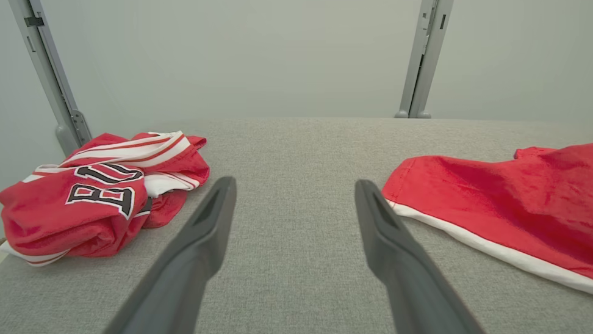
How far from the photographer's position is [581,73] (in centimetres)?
85.1

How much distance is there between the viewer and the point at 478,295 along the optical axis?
23.7cm

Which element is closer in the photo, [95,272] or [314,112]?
[95,272]

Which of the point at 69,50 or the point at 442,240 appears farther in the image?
the point at 69,50

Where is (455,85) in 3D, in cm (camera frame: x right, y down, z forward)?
(45.0, -23.0, 86.6)

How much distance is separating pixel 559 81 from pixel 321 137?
85.4cm

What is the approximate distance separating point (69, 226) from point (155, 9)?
0.690 meters

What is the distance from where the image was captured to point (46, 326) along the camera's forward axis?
0.208m

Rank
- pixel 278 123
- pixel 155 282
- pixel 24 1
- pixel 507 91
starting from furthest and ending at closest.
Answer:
1. pixel 507 91
2. pixel 24 1
3. pixel 278 123
4. pixel 155 282

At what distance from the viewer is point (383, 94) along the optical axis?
87.8cm

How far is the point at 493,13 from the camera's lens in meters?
0.768

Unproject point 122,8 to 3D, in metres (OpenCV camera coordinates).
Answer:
(-0.431, -0.393, 0.721)

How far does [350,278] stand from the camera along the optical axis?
0.247 metres

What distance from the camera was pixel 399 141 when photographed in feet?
1.446

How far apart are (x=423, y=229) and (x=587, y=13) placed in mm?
915

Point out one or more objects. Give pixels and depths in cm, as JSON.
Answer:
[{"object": "jersey", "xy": [97, 201], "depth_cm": 23.3}, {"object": "shorts", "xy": [555, 206], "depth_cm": 26.4}]

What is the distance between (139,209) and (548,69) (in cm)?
107.5

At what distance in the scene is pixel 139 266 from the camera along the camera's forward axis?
0.823 feet
